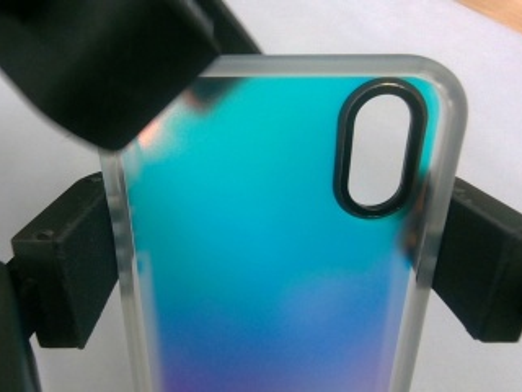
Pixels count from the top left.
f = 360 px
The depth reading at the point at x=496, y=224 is 2.7 inches.
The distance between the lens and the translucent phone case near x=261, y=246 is 3.0 inches.
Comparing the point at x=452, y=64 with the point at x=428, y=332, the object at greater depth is the point at x=452, y=64.
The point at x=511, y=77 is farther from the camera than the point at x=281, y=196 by 8.3 inches.
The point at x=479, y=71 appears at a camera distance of 11.5 inches.
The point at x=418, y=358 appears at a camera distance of 7.3 inches.
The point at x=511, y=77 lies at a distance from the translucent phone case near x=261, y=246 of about 11.9 inches.
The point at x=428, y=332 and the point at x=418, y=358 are 0.6 inches apart.
